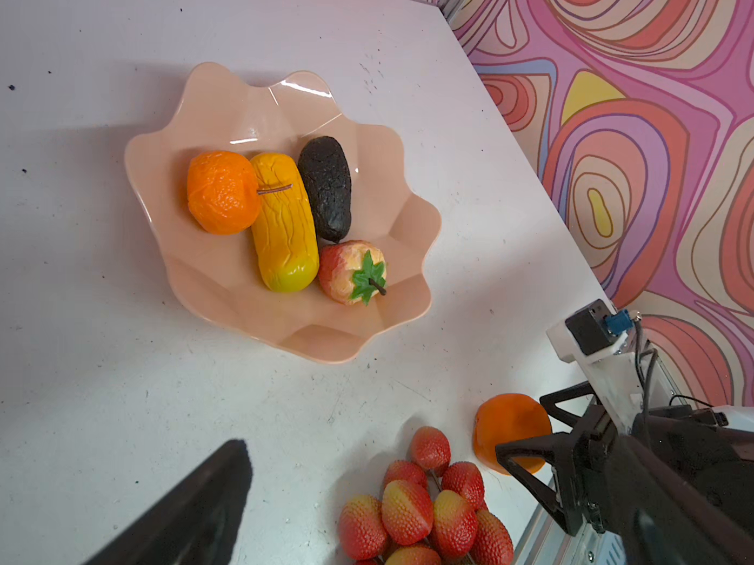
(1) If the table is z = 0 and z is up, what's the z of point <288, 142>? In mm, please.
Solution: Around 21 millimeters.
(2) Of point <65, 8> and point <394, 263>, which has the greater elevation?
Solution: Point <394, 263>.
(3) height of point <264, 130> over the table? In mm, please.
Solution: Around 28 millimeters.
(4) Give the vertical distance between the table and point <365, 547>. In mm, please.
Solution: Around 32 millimeters.
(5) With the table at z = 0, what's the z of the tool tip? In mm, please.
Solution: Around 217 millimeters.
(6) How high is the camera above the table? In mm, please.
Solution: Around 305 millimeters.
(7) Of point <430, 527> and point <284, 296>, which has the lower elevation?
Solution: Point <284, 296>.
